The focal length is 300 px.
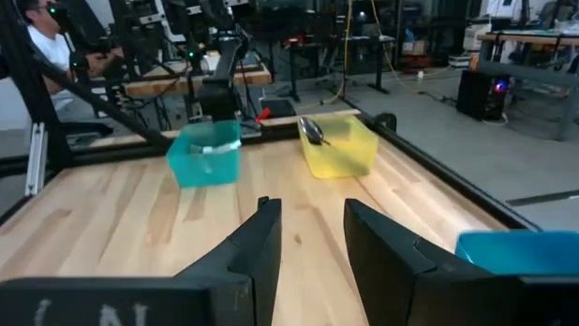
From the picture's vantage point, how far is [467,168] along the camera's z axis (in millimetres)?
2301

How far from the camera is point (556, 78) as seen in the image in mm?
2602

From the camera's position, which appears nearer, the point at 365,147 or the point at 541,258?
the point at 541,258

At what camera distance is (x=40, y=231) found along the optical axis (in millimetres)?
470

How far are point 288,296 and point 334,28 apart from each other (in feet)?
13.46

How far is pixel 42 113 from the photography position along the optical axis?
0.61 m

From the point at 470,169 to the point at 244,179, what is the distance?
7.325 ft

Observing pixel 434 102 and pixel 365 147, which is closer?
pixel 365 147

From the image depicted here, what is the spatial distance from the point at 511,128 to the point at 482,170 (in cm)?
112.5

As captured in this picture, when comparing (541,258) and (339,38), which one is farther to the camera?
(339,38)

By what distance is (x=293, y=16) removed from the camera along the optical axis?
3.85 metres

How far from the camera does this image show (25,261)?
0.41 m

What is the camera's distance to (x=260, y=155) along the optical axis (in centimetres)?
68.7

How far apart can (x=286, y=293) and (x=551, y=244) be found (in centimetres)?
27.0

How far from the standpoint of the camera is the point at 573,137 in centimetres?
267.8

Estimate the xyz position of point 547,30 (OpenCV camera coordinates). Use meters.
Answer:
(2.271, -1.164, 2.640)

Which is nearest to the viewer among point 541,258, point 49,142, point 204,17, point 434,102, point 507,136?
point 541,258

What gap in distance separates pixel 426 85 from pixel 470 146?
2.19m

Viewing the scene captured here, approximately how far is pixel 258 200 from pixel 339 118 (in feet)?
0.95

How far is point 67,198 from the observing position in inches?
22.17

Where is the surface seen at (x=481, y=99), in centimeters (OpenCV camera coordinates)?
(202.0, -66.6, 317.6)

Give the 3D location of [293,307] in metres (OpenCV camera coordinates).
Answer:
(0.005, 0.151, 0.318)

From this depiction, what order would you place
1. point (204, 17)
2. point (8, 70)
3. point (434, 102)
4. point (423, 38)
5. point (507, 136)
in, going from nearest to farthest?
1. point (204, 17)
2. point (8, 70)
3. point (507, 136)
4. point (434, 102)
5. point (423, 38)
